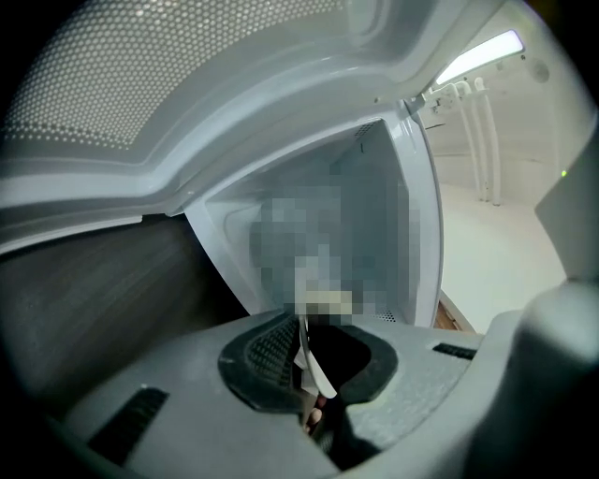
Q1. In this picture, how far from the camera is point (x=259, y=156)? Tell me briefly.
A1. Depth: 9.7 centimetres.

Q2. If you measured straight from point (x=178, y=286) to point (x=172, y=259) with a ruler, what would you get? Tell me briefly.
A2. Estimated: 2.7 centimetres.

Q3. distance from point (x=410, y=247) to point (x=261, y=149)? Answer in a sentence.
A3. They're about 16.1 centimetres apart.

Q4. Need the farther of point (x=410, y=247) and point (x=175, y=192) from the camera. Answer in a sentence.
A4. Point (x=410, y=247) is deeper.

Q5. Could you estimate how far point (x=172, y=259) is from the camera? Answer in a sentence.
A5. I'd say 10.8 centimetres.

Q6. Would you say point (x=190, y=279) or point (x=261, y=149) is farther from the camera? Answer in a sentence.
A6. Point (x=190, y=279) is further away.

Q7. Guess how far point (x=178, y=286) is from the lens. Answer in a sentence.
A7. It's roughly 10.5 centimetres from the lens.

